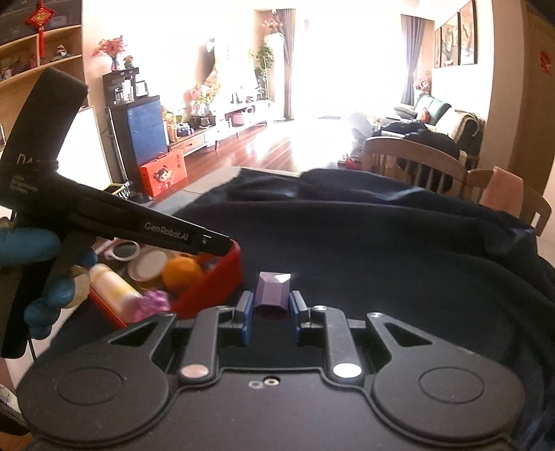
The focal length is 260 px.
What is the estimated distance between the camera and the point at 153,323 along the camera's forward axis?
0.081 metres

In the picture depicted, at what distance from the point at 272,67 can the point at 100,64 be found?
124.30 inches

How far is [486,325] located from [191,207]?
1.882 ft

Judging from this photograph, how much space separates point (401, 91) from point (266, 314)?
4956mm

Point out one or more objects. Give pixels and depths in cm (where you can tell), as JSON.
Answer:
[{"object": "pale yellow bottle", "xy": [111, 290], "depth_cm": 28.7}, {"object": "orange ball", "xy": [182, 272], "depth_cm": 31.8}, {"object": "red bin", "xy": [215, 283], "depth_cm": 31.7}, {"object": "blue glove", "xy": [29, 245]}, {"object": "purple faceted block", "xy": [271, 290], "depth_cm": 14.0}]

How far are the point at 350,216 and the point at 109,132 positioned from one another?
2353mm

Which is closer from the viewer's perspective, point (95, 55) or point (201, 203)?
point (201, 203)

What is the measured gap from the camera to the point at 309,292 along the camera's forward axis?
0.355 meters

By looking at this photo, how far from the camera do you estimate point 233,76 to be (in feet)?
10.917

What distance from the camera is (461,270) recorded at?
355mm

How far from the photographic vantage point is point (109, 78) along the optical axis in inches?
65.45

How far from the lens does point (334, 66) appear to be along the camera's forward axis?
385.2 centimetres

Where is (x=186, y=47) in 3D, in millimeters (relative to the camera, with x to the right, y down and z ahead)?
(-1063, -2347, 2431)

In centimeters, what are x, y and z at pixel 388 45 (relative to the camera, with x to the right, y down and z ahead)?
(202.5, -335.6, 326.0)

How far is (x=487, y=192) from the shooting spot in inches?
29.27

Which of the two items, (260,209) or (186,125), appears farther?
(186,125)

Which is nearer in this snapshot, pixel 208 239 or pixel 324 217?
pixel 208 239

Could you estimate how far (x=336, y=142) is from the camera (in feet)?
10.862
